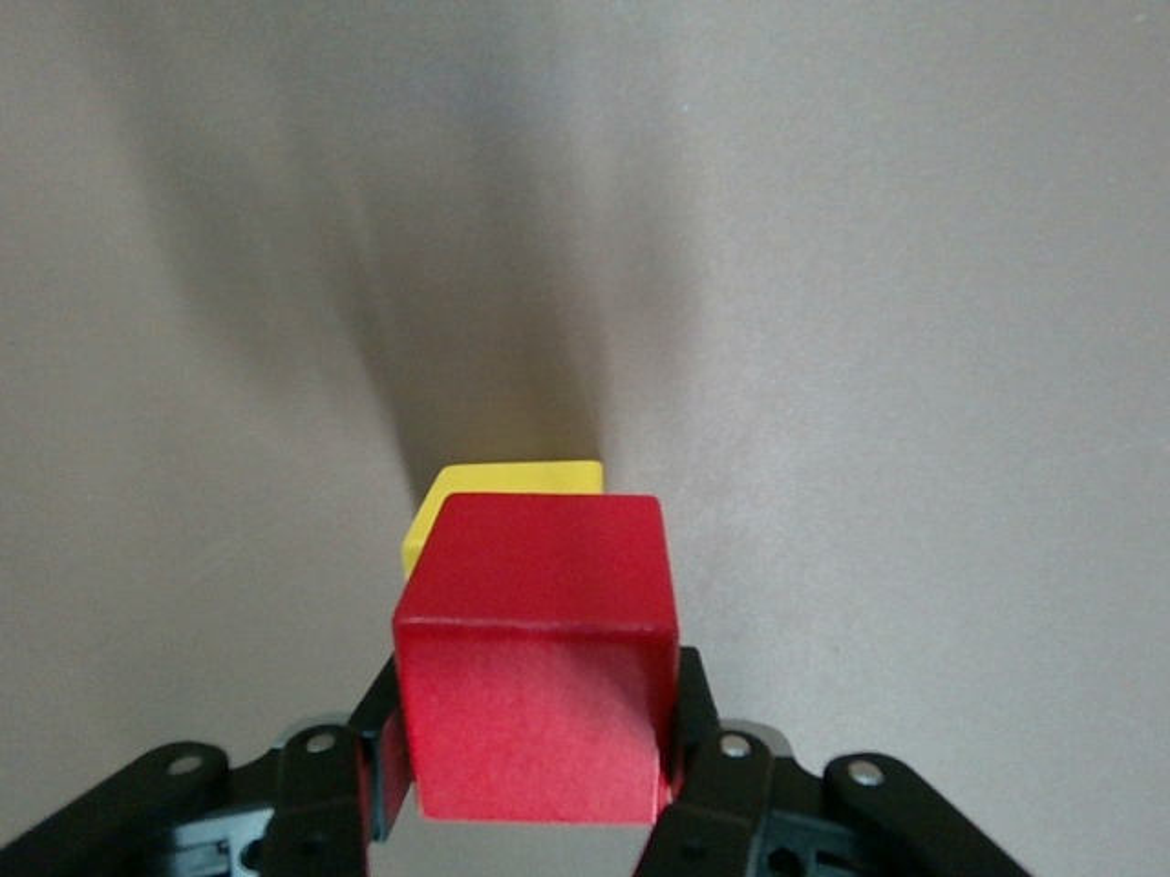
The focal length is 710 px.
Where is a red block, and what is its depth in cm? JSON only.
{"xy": [534, 620], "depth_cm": 11.9}
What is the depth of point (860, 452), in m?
0.21
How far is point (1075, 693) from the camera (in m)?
0.23
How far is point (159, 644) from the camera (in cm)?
24.1
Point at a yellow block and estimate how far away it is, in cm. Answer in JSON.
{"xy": [567, 475], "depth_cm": 19.9}
